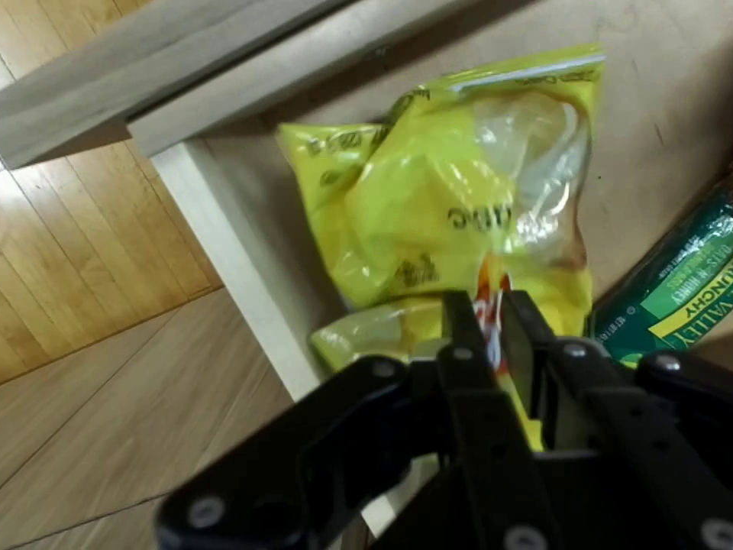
Operator: Depth estimate for the crumpled yellow snack bag located at (427, 207), please. Use cm.
Robot: 17.9 cm
Operator: From this vantage point, how far off is the green granola bar packet located at (701, 275)? Use cm.
Robot: 24.5 cm
Operator: How far is the crumpled yellow snack bag located at (427, 207) to the green granola bar packet located at (701, 275)? Use cm.
Robot: 14.7 cm
Operator: Distance to the point at (362, 88) exceeds distance to the point at (608, 423) by how much? Use cm.
Robot: 14.9 cm
Operator: Is the point at (159, 244) less than 200 cm away from where the picture was taken?
Robot: yes
